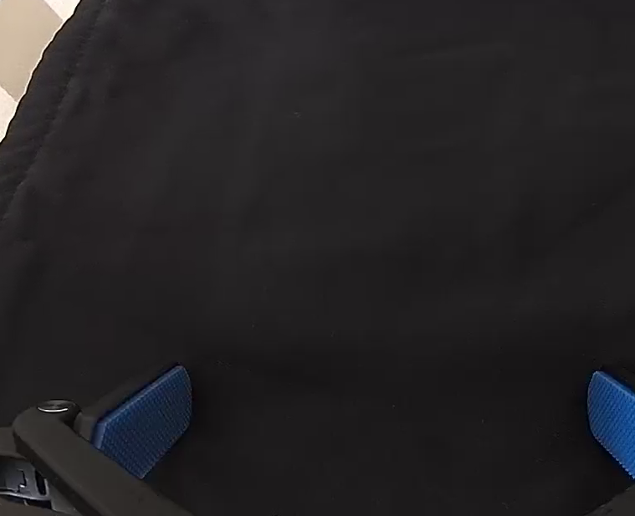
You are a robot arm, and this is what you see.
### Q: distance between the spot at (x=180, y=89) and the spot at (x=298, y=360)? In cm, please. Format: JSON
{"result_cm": 10.3}

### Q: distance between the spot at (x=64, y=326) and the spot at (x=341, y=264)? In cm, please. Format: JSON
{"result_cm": 8.3}

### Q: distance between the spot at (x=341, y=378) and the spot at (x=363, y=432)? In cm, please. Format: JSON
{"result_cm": 1.5}

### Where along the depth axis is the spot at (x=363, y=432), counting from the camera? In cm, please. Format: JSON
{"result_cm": 15.3}

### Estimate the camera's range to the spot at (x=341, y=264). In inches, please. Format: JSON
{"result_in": 6.7}

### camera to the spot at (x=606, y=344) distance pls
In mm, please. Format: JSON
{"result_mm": 154}

